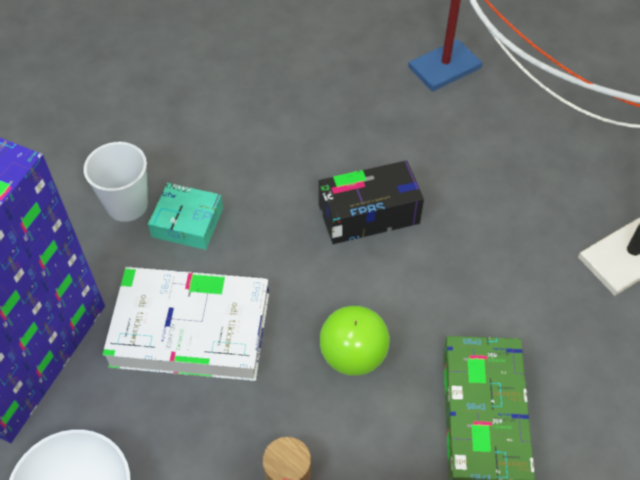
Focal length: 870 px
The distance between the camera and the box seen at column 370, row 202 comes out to 111.4 centimetres.
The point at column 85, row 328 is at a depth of 106.4 centimetres.
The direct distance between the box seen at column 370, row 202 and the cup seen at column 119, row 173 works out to 34.0 centimetres.
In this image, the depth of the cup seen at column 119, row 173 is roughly 117.0 centimetres.
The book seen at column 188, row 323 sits 104.3 centimetres from the camera.
